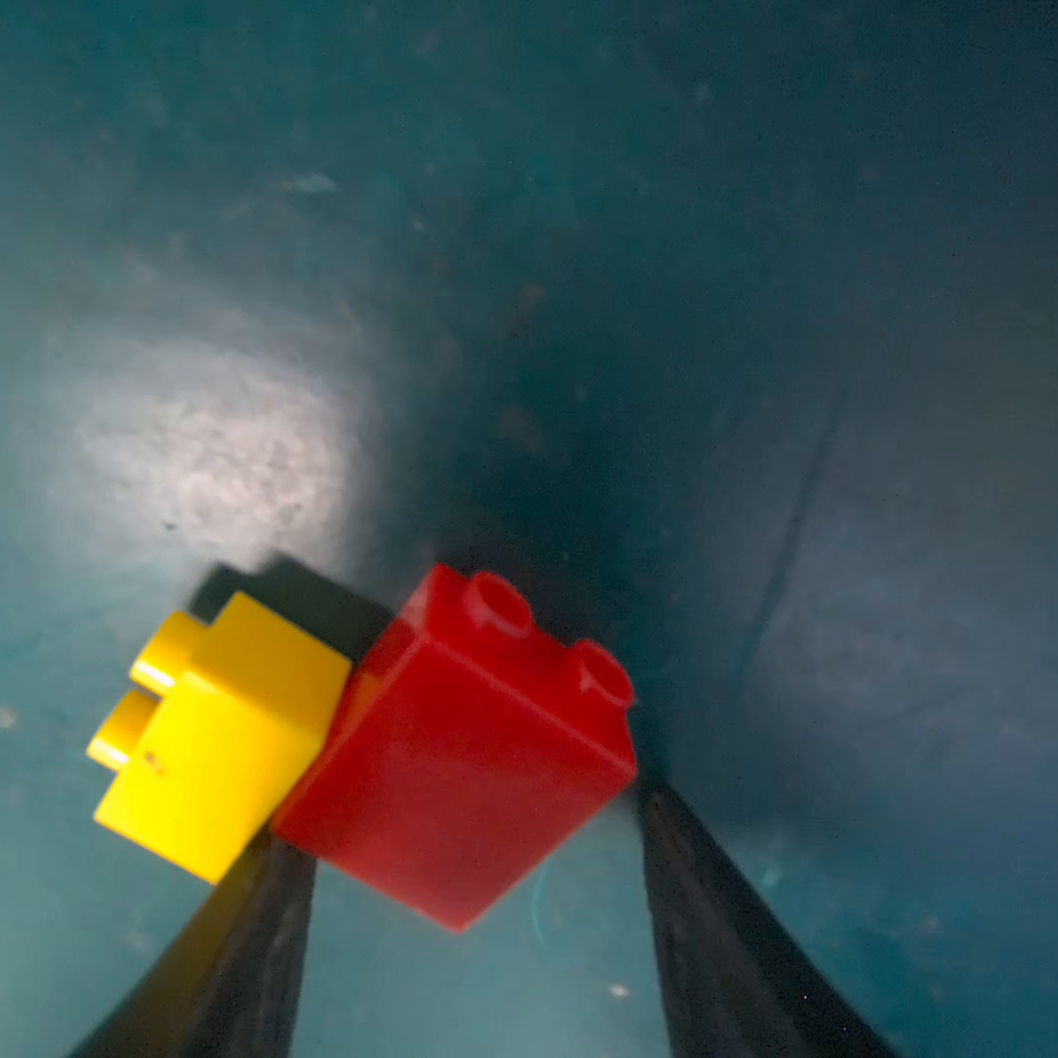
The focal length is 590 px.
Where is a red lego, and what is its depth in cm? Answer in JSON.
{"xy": [476, 751], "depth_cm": 7.3}
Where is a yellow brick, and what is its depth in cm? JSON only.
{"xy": [212, 755], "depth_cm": 7.6}
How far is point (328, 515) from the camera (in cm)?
8.1
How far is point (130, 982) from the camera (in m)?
0.122
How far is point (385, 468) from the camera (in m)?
0.078
